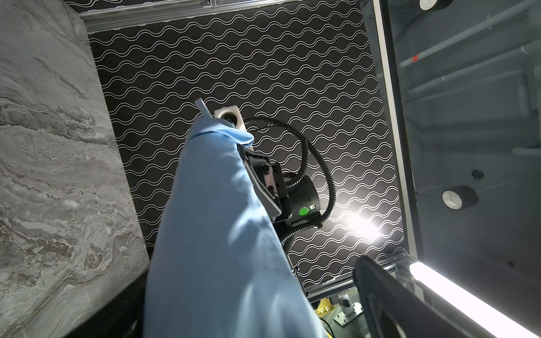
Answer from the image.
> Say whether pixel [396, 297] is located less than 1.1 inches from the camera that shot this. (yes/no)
No
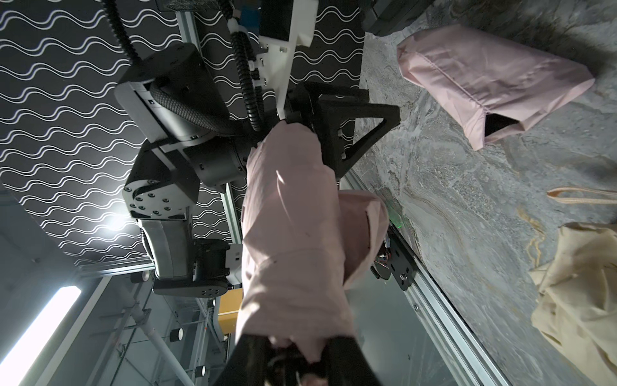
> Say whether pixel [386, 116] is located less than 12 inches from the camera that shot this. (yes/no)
Yes
